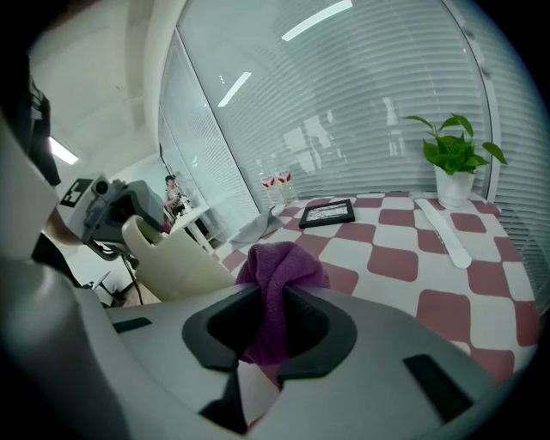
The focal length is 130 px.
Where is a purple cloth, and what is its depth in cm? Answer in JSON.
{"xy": [276, 265], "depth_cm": 10.4}
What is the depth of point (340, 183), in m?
0.46
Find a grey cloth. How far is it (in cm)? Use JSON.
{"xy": [266, 222], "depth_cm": 45.7}
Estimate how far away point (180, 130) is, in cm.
101.7
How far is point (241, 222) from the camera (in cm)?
117.8
